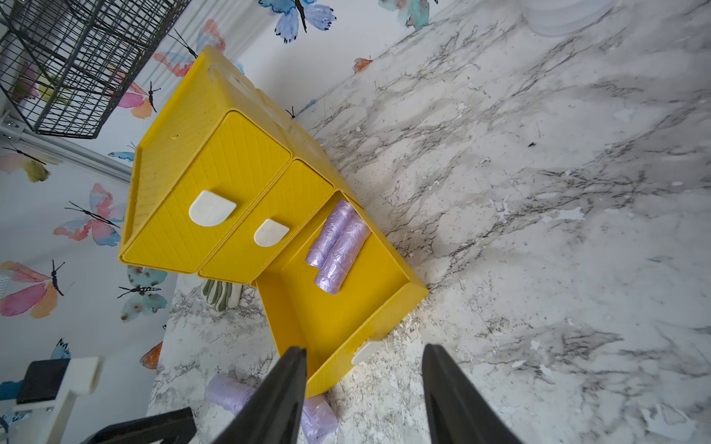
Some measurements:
Q1. Tell me how much farther the gripper must advance to line up with the yellow plastic drawer at pixel <300, 191>. (Unit: cm) No need to be exact. Number only.
A1. 21

Q2. The stored lilac roll at pixel <337, 219> closer than 50 cm to the fingertips? (Y/N)
A2. Y

Q3. does the gripper's pointing line pass within 5 cm of the yellow plastic drawer at pixel <300, 191>
(Y/N)
A3. N

